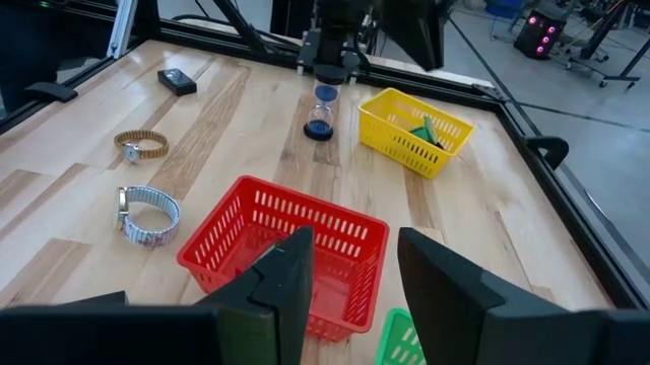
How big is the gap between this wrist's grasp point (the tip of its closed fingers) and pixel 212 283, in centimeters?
18.5

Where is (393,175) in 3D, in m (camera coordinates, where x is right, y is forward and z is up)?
(0.094, 0.464, 0.013)

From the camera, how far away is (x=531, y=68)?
3.807 meters

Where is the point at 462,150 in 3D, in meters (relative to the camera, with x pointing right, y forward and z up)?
(0.227, 0.551, 0.058)

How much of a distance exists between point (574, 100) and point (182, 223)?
13.257 feet

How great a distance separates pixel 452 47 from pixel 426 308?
168.93 inches

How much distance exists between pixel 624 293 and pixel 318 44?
594mm

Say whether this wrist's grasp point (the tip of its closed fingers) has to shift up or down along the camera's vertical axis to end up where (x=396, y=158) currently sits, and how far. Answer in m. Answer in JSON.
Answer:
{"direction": "up", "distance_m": 0.058}

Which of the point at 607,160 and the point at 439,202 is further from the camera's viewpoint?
the point at 607,160

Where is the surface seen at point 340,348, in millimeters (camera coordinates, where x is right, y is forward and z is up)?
(12, 274, -136)

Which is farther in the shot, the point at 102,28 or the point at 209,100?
the point at 102,28

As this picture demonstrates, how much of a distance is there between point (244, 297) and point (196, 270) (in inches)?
7.97

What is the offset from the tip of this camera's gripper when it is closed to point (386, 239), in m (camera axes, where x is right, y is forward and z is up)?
(0.043, 0.186, -0.030)

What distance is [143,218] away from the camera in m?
0.332

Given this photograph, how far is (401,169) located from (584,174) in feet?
8.146

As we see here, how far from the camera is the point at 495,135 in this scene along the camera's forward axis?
0.614 m

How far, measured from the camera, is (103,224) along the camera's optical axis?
1.046 feet

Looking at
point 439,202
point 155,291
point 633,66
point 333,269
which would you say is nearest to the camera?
point 155,291

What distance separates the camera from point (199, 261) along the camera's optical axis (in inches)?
10.64

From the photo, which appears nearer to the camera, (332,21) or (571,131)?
(332,21)

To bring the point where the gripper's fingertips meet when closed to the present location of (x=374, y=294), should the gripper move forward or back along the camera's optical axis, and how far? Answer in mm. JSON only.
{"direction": "forward", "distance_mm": 144}

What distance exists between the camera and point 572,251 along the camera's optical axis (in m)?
0.415

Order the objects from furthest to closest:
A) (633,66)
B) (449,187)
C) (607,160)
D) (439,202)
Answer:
(633,66)
(607,160)
(449,187)
(439,202)

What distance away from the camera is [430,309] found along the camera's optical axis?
0.264 ft

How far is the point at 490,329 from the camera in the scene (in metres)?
0.056

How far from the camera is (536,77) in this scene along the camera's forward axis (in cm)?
359.4

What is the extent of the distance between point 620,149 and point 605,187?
2.439 feet
